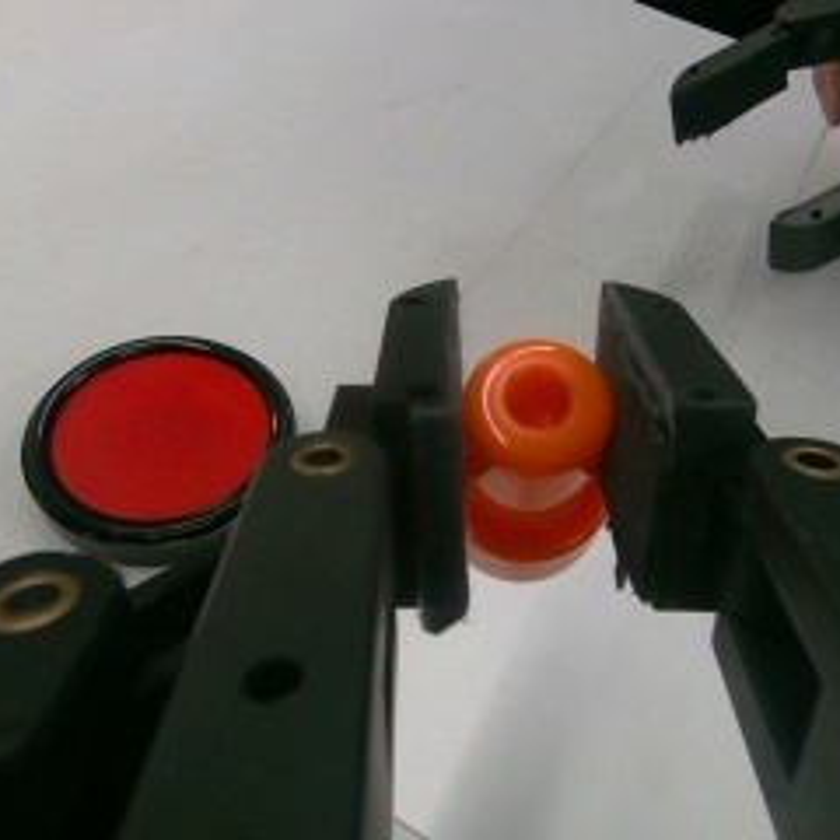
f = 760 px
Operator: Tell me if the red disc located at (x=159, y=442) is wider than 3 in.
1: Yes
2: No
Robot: 2: No
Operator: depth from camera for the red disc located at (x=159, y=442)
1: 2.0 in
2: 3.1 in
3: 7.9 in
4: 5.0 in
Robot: 3: 7.9 in
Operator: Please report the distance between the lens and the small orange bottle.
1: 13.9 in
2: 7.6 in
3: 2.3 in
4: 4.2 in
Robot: 4: 4.2 in
